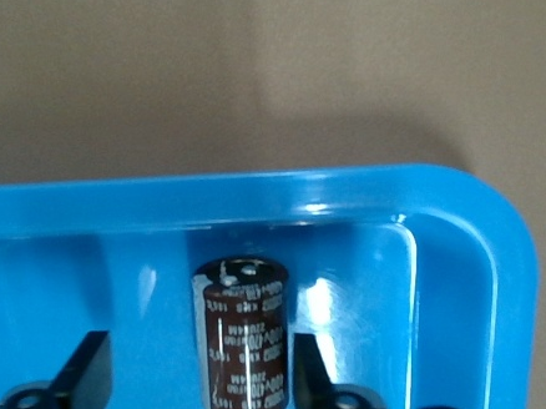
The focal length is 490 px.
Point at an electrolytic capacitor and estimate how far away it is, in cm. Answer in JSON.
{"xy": [246, 339], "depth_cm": 14.1}
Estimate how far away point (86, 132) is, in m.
0.160
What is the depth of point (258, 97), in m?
0.156
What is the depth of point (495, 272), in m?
0.133
